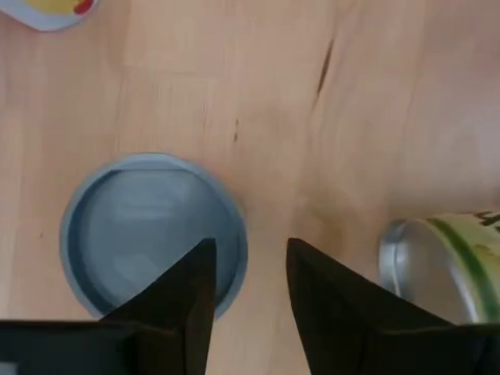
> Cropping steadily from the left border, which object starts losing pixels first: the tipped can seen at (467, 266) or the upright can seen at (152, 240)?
The upright can.
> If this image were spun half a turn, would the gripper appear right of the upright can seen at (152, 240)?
No.
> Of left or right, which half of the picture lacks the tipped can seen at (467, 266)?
Left.
